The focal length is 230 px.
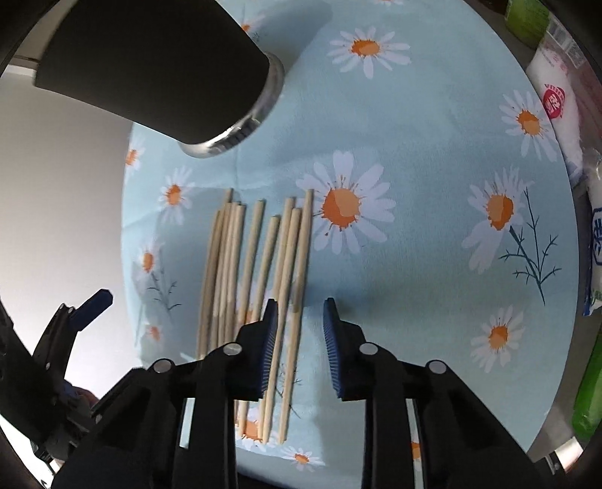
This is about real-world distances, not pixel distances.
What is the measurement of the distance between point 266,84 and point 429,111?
118 millimetres

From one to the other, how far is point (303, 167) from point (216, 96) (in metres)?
0.08

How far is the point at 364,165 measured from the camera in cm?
12.6

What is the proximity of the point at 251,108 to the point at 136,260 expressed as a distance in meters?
0.20

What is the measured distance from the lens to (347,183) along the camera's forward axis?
0.13 meters

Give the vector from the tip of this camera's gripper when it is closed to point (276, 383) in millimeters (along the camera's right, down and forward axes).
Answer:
(-17, 60, 17)

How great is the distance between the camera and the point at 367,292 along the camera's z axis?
125 mm

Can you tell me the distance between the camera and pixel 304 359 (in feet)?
0.46

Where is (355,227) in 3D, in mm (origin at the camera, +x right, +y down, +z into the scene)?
(32, -13, 129)

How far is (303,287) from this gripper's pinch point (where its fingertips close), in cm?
1.7

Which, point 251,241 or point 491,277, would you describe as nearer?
point 491,277

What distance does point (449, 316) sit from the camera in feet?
0.35

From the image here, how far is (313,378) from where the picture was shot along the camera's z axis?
0.446 ft

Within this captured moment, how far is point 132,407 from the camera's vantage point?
46 millimetres

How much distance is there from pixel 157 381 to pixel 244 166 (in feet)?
0.47

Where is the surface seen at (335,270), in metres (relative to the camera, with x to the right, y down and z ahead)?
(0.021, 0.012, 0.133)

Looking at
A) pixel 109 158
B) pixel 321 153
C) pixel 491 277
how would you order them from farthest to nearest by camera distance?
1. pixel 109 158
2. pixel 321 153
3. pixel 491 277

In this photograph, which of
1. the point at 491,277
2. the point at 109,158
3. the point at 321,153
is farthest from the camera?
the point at 109,158

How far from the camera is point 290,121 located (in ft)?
0.47

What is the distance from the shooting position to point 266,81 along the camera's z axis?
0.14m

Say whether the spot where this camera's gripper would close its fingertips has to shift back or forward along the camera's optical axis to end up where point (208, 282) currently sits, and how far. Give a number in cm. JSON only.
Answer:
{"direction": "forward", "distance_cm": 3.6}

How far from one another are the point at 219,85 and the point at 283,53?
8.5cm

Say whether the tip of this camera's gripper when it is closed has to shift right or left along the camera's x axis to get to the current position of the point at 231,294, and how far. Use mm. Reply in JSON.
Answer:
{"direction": "left", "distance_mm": 49}

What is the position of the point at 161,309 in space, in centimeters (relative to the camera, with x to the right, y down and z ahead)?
(-13.5, 5.8, 19.4)

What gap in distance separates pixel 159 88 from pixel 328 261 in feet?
0.48

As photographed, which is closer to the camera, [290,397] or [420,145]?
[420,145]

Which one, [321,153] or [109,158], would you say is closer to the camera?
[321,153]
